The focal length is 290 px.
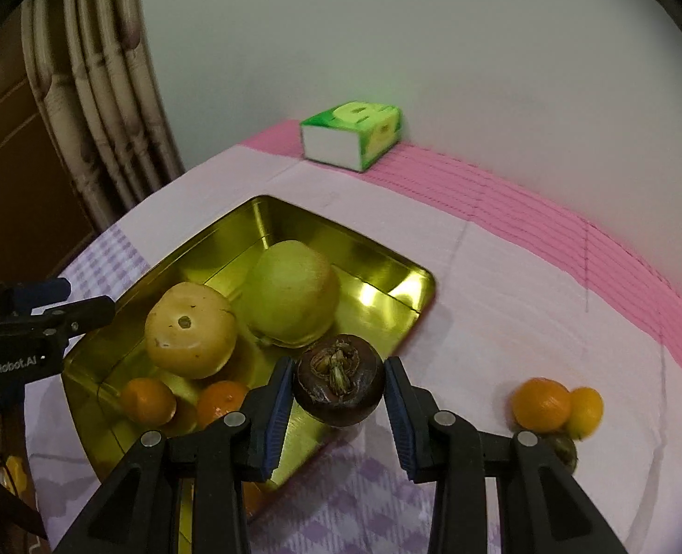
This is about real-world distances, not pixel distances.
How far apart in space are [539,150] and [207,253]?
416 mm

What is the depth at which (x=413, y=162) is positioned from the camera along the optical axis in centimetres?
37.8

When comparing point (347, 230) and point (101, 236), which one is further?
point (101, 236)

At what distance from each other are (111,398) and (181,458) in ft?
0.598

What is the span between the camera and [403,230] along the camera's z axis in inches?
10.96

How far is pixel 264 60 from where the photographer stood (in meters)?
0.447

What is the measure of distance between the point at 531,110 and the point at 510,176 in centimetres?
10.8

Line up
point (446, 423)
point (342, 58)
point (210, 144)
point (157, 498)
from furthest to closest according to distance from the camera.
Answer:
1. point (210, 144)
2. point (342, 58)
3. point (446, 423)
4. point (157, 498)

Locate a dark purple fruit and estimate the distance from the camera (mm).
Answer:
(338, 385), 99 mm

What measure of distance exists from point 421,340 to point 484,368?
0.171 ft

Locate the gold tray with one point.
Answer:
[386,273]

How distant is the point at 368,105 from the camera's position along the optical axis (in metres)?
0.377

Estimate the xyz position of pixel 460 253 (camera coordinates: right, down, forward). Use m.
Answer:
(0.113, -0.023, 0.255)

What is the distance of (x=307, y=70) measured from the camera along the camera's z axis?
0.421 metres

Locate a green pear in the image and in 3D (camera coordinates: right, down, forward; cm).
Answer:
(291, 297), at (-2.8, 1.1, 16.0)

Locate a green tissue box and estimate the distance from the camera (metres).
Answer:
[354,134], 0.320 metres

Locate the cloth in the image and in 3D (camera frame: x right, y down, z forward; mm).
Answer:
[503,278], at (149, 0, 233)

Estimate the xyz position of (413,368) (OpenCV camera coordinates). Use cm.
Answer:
(5.0, 6.2, 18.5)

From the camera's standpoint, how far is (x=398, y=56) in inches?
12.67

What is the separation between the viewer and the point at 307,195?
0.325 metres

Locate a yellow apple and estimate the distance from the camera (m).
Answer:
(191, 329), 0.161 m

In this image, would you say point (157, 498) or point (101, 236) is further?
point (101, 236)

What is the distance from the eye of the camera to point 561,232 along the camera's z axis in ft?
0.904
